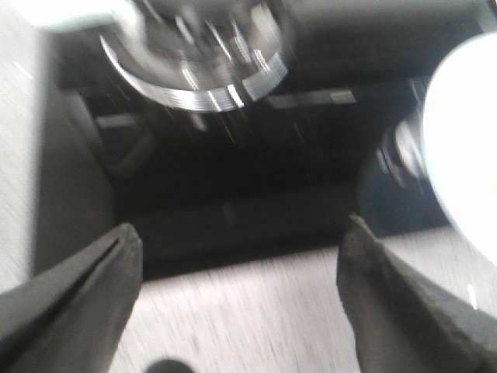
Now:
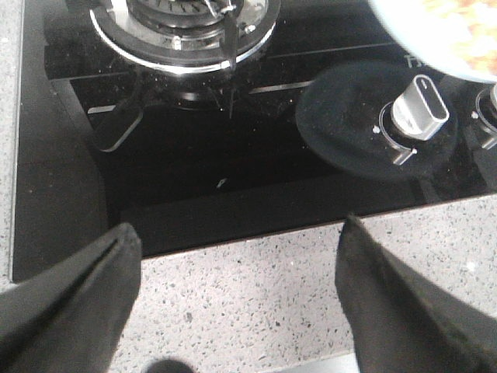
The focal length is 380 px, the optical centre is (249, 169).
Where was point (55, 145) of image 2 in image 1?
[68, 169]
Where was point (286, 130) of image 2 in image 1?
[290, 153]
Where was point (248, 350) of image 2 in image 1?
[250, 371]
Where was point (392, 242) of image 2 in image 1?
hidden
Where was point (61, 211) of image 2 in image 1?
[74, 233]
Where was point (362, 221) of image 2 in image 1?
hidden
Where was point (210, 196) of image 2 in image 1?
[215, 219]
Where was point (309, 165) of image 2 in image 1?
[312, 188]
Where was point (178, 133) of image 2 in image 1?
[186, 156]
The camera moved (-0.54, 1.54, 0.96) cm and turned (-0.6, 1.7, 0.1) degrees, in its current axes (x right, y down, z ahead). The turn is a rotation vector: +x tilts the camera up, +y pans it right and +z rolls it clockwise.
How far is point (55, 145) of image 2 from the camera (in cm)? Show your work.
In image 1: (68, 169)
Lens distortion: small
Corrected for the turn = (68, 169) rotated by (0.6, -1.7, -0.1) degrees = (54, 165)
Disparity in y = 165 - 145 = 20 px
Pixels from centre = 165 - 169 = -4 px
Depth = (focal length * move down - pixels from centre * move ahead) / disparity = (380 * 1.54 - (-4) * 0.96) / 20 = (585.2 - (-3.84)) / 20 = 589.04 / 20 = 29.5 cm
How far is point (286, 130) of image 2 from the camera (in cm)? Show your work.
In image 1: (290, 153)
Lens distortion: small
Corrected for the turn = (290, 153) rotated by (0.6, -1.7, -0.1) degrees = (279, 149)
Disparity in y = 149 - 130 = 19 px
Pixels from centre = 149 - 169 = -20 px
Depth = (focal length * move down - pixels from centre * move ahead) / disparity = (380 * 1.54 - (-20) * 0.96) / 19 = (585.2 - (-19.2)) / 19 = 604.4 / 19 = 31.8 cm
